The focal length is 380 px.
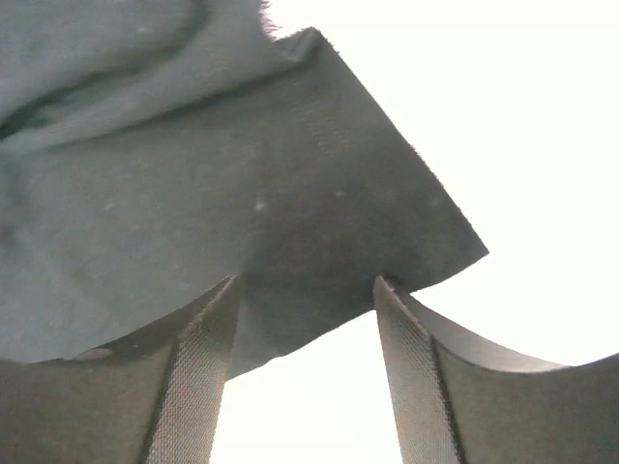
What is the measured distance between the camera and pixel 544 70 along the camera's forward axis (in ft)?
0.371

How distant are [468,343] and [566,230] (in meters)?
0.079

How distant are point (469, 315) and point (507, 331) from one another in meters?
0.017

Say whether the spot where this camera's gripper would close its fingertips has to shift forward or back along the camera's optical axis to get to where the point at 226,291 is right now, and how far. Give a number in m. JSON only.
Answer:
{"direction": "back", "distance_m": 0.020}

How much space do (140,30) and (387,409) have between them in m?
0.184

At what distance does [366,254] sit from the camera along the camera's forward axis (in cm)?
14.8

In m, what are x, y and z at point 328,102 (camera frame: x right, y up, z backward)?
(0.006, 0.044, -0.125)

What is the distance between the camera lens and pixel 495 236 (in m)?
0.137

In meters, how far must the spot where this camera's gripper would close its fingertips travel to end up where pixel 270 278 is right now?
0.018

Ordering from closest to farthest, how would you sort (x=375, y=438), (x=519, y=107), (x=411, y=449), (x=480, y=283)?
(x=411, y=449) < (x=519, y=107) < (x=480, y=283) < (x=375, y=438)

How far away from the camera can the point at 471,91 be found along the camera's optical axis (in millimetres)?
118

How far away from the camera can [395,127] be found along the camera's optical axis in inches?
4.94

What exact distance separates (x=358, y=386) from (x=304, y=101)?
0.422 feet

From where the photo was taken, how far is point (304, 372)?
0.584 feet

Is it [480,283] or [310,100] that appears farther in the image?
[480,283]

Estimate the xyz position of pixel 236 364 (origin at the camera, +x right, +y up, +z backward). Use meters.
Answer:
(-0.035, -0.062, -0.181)

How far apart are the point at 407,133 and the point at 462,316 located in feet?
0.255

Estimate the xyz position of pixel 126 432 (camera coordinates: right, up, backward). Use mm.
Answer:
(-30, -32, -62)

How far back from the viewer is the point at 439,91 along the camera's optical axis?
4.69 inches

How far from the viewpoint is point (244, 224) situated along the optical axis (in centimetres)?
14.9

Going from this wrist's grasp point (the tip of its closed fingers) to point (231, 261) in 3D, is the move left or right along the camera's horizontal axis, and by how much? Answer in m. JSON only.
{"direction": "left", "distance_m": 0.031}

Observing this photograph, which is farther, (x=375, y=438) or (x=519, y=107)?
(x=375, y=438)

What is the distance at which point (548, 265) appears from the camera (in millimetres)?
139

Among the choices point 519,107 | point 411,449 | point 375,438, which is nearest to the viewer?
point 411,449

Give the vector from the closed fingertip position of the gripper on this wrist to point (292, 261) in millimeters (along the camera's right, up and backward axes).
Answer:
(-6, 9, -4)

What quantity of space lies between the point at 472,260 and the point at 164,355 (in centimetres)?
11.3
